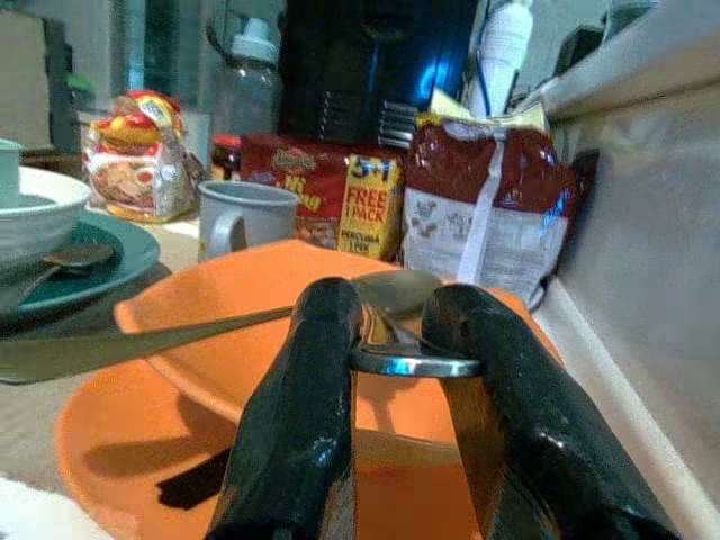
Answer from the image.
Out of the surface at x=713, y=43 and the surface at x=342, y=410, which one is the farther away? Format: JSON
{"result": "surface at x=713, y=43"}
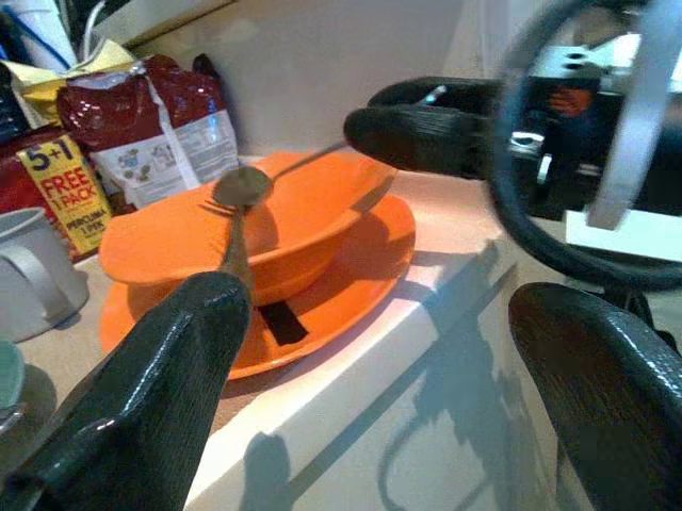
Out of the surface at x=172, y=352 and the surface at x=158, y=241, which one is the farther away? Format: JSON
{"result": "surface at x=158, y=241"}
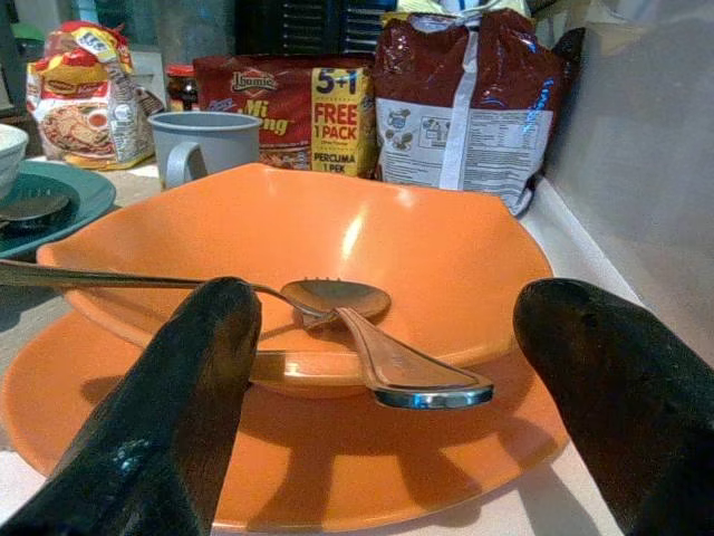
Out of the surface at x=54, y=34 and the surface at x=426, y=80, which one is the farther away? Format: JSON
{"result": "surface at x=54, y=34"}
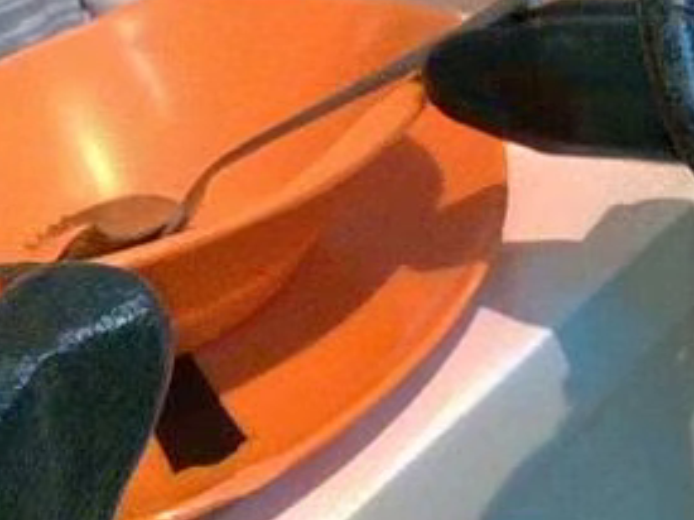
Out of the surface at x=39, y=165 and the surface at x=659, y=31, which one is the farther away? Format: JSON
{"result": "surface at x=39, y=165"}
